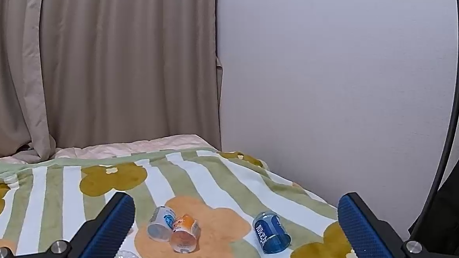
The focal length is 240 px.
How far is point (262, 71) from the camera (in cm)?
102.1
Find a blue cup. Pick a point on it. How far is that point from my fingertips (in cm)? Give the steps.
Where the fingertips would meet: pixel (236, 192), depth ≈ 12.9 cm
Blue cup: pixel (271, 232), depth ≈ 48.1 cm
Forward = object depth - fingertip depth = 48.1 - 12.9 = 35.2 cm
Right of the fingertips ≈ 8.0 cm
Down from the fingertips ≈ 19.2 cm
Straight-line distance = √(forward² + right² + down²) = √(35.2² + 8.0² + 19.2²) = 40.9 cm
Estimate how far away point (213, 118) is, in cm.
137.9
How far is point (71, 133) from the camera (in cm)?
100.3
